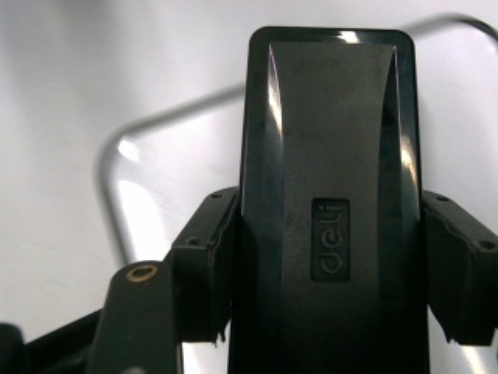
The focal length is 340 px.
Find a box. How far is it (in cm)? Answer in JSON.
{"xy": [327, 194], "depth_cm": 8.0}
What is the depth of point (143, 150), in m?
0.120
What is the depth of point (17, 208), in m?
0.118
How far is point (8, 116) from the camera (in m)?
0.124
